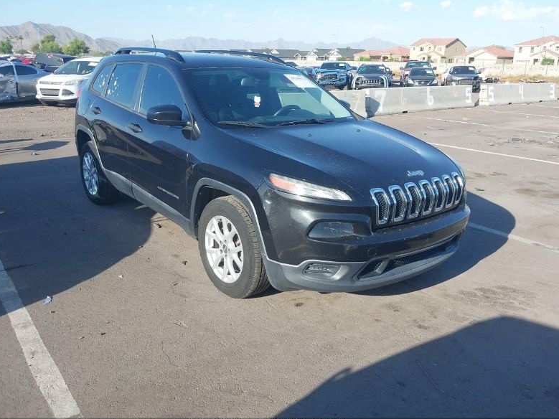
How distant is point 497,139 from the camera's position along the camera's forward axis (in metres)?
13.1

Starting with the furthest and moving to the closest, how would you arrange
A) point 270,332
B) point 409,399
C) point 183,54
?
1. point 183,54
2. point 270,332
3. point 409,399

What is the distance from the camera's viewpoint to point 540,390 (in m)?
3.17

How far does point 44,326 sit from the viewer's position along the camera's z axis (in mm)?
3747

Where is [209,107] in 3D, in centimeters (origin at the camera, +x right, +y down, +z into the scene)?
(-60, -88, 453)

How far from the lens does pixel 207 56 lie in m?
5.39

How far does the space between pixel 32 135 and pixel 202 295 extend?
9.67m

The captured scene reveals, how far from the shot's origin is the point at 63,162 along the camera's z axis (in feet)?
29.8

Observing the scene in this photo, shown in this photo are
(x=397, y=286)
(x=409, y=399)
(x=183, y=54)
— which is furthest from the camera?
(x=183, y=54)

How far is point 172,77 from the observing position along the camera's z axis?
4.82 meters

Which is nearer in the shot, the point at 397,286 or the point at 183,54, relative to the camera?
the point at 397,286

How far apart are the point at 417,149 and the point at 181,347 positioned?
248cm

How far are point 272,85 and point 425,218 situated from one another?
2.08 metres

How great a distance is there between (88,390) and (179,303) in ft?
3.82

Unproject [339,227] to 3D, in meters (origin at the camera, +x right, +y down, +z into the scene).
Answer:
(0.40, 0.12, 3.58)

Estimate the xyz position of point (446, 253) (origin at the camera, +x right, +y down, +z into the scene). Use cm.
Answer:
(134, 35, 427)

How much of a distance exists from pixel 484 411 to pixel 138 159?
372 cm

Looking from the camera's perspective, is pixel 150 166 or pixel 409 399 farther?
pixel 150 166

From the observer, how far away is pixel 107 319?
153 inches

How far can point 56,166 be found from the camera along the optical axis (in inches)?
344

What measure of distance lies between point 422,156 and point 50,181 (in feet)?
18.6

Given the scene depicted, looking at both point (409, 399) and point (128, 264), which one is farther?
point (128, 264)

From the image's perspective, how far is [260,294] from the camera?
429 cm
